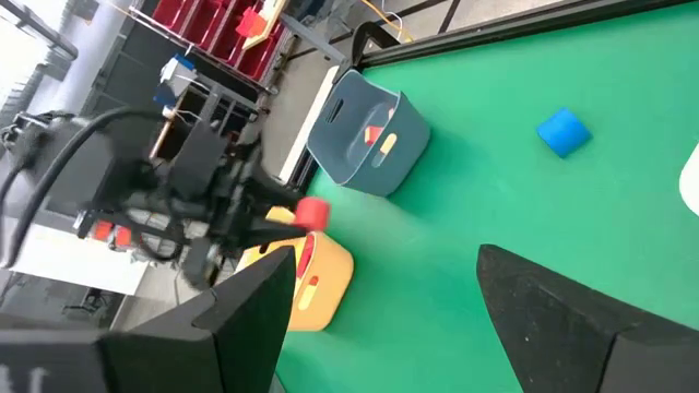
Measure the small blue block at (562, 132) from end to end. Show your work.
Actual size ≈ 3.3 cm
Edge pixels: (551, 118), (576, 148)
Size in the image = √((576 - 551)² + (148 - 118)²) = 39 px
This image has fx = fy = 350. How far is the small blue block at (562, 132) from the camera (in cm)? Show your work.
Depth = focal length × actual size / size in the image = 350 × 3.3 / 39 = 29.6 cm
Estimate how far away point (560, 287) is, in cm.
7.4
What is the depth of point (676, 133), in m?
0.254
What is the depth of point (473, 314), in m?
0.325
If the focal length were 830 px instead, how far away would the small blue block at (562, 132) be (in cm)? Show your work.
Depth = focal length × actual size / size in the image = 830 × 3.3 / 39 = 70.2 cm
